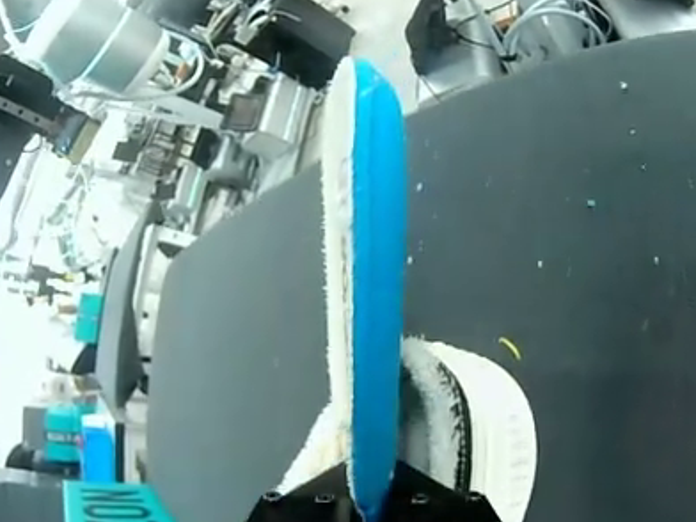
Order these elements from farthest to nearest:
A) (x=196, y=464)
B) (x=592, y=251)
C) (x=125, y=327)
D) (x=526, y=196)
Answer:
1. (x=125, y=327)
2. (x=196, y=464)
3. (x=526, y=196)
4. (x=592, y=251)

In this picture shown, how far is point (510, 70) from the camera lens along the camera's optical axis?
29.49 inches

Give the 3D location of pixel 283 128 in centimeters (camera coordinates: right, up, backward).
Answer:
(-33.2, 68.6, -182.9)

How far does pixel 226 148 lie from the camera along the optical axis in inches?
84.63

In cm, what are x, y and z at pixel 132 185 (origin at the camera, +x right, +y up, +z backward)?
(-224.2, 87.7, -342.7)

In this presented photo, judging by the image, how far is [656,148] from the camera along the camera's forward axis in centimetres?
11.2

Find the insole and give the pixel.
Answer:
[373,247]

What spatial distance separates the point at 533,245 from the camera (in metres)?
0.146

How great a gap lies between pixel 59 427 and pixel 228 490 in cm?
166.2

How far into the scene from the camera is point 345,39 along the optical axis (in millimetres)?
1983

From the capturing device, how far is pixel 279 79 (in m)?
1.862

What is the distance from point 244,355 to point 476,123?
25.2 cm

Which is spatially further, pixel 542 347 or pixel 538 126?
pixel 538 126

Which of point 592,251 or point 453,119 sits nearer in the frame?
point 592,251

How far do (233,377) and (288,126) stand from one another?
175.0 centimetres

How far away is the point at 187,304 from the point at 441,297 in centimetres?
39.3

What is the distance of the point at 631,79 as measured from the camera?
0.411 ft

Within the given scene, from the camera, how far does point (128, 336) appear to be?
1.047 metres
